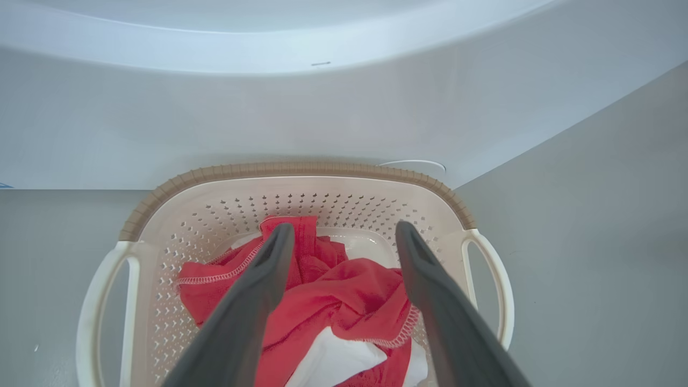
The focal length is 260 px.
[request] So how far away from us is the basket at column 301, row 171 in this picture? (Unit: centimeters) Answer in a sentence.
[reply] The range from the camera to the basket at column 301, row 171 is 22.6cm.
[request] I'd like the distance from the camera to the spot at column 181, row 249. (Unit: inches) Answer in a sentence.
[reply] The estimated depth of the spot at column 181, row 249 from the camera is 9.3in.
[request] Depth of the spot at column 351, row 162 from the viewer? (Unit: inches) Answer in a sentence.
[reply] The range from the camera to the spot at column 351, row 162 is 9.5in.
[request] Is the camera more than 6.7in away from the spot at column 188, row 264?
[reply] yes
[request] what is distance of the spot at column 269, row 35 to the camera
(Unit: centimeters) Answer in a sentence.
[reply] Seen from the camera, the spot at column 269, row 35 lies at a depth of 12.8cm.
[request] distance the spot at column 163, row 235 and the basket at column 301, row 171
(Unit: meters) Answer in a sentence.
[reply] The spot at column 163, row 235 and the basket at column 301, row 171 sit about 0.129m from each other.
